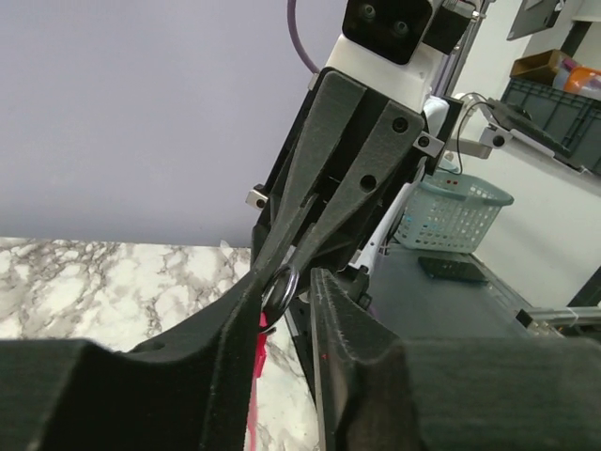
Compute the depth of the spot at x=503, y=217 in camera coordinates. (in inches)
Approx. 101.5 in.
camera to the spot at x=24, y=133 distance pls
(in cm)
Approx. 58.1 cm.
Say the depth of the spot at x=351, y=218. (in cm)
Approx. 19.4 cm.
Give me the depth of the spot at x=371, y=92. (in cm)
Approx. 18.6 cm.
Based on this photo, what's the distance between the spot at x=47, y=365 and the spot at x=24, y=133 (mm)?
Approx. 713 mm.
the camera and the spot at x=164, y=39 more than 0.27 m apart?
Yes.
